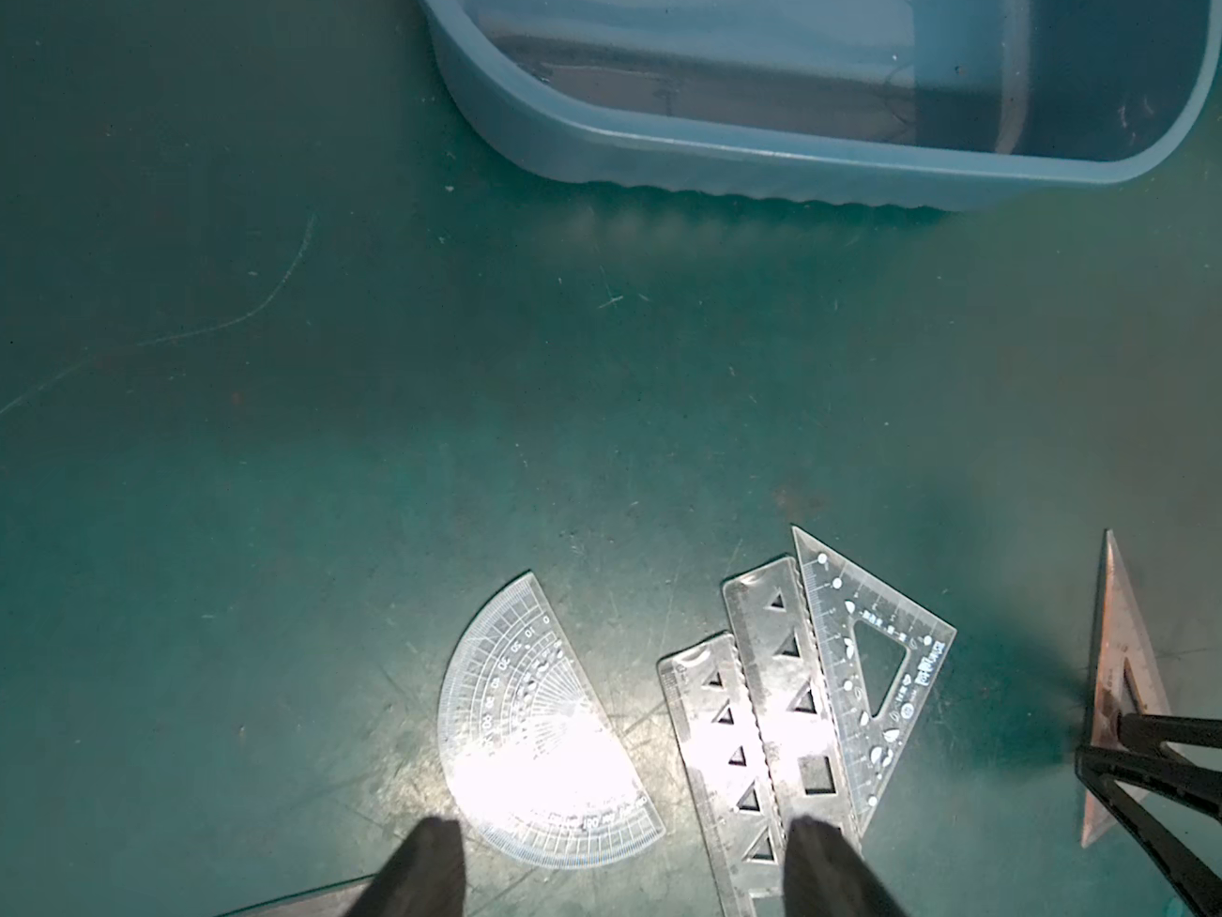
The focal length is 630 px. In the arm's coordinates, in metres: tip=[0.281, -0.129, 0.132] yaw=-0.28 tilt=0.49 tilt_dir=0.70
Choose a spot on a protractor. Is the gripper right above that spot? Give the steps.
Protractor: at (534, 736)
Where the gripper would land: (523, 641)
Error right in the picture ≈ 0.003 m
Error up in the picture ≈ -0.031 m
Picture right, in the arm's axes = (cos(yaw), sin(yaw)) = (cos(-0.28), sin(-0.28)) = (0.961, -0.276)
Picture up, in the arm's axes = (-sin(yaw), cos(yaw)) = (0.276, 0.961)
Move = error right × picture right + error up × picture up = 0.003 × (0.961, -0.276) + (-0.031) × (0.276, 0.961) = (-0.006, -0.031) m
Target = tip + move = (0.281, -0.129) + (-0.006, -0.031) = (0.275, -0.160) m
Distance to move = √((-0.006)² + (-0.031)²) = 0.032 m
Lined up (within 0.02 m)? 0.032 ≥ 0.02, so no
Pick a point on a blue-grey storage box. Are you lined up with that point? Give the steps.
Blue-grey storage box: at (808, 170)
Where the gripper would land: (523, 641)
Error right in the picture ≈ 0.070 m
Error up in the picture ≈ 0.128 m
Picture right, in the arm's axes = (cos(yaw), sin(yaw)) = (cos(-0.28), sin(-0.28)) = (0.961, -0.276)
Picture up, in the arm's axes = (-sin(yaw), cos(yaw)) = (0.276, 0.961)
Move = error right × picture right + error up × picture up = 0.070 × (0.961, -0.276) + 0.128 × (0.276, 0.961) = (0.103, 0.104) m
Target = tip + move = (0.281, -0.129) + (0.103, 0.104) = (0.384, -0.025) m
Distance to move = √(0.103² + 0.104²) = 0.146 m
Lined up (within 0.02 m)? 0.146 ≥ 0.02, so no
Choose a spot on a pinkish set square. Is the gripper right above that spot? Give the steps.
Pinkish set square: at (1116, 658)
Where the gripper would land: (523, 641)
Error right in the picture ≈ 0.269 m
Error up in the picture ≈ -0.030 m
Picture right, in the arm's axes = (cos(yaw), sin(yaw)) = (cos(-0.28), sin(-0.28)) = (0.961, -0.276)
Picture up, in the arm's axes = (-sin(yaw), cos(yaw)) = (0.276, 0.961)
Move = error right × picture right + error up × picture up = 0.269 × (0.961, -0.276) + (-0.030) × (0.276, 0.961) = (0.250, -0.103) m
Target = tip + move = (0.281, -0.129) + (0.250, -0.103) = (0.531, -0.232) m
Distance to move = √(0.250² + (-0.103)²) = 0.270 m
Lined up (within 0.02 m)? 0.270 ≥ 0.02, so no
